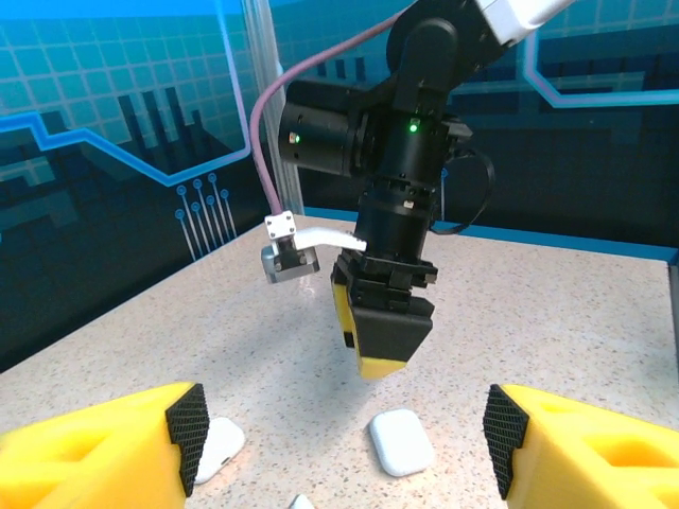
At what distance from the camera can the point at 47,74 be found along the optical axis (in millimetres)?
549

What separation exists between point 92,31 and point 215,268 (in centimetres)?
39.7

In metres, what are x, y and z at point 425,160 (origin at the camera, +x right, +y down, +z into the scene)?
(0.062, -0.067, 0.297)

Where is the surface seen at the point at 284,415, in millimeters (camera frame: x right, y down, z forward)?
(-54, 159, 407)

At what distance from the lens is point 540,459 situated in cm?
6.8

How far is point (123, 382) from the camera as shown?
482 mm

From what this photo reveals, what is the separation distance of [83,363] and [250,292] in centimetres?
23.6

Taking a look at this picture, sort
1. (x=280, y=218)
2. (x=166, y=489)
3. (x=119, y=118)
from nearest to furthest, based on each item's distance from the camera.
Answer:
(x=166, y=489), (x=280, y=218), (x=119, y=118)

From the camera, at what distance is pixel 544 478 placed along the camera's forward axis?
67 mm

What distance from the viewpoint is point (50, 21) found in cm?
54.4

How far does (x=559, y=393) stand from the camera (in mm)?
386

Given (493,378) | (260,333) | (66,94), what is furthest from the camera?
(66,94)

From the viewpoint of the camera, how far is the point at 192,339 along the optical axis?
0.541 meters

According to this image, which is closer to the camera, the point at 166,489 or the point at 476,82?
the point at 166,489

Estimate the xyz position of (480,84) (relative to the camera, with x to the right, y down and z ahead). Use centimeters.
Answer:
(22.6, -27.2, 65.9)

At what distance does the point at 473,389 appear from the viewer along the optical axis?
405 mm

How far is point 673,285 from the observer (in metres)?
0.521

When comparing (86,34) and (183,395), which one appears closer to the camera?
(183,395)

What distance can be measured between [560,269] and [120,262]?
2.216 ft

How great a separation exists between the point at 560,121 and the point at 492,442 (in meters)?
0.660

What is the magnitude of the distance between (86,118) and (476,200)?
0.644 meters

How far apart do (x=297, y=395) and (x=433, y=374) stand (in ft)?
0.470

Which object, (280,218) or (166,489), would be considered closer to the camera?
(166,489)
